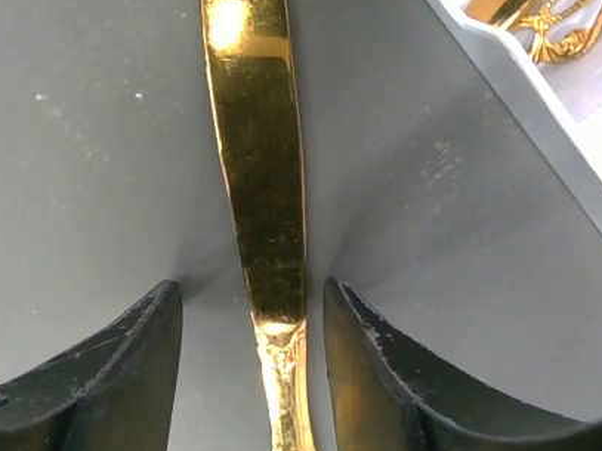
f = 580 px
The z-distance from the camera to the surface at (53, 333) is 154 millimetres.
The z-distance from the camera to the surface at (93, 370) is 86 millimetres.
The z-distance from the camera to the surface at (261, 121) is 131 millimetres.
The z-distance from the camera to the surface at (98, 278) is 148 millimetres.
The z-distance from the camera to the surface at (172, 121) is 133 millimetres.
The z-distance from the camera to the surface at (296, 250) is 144 millimetres.
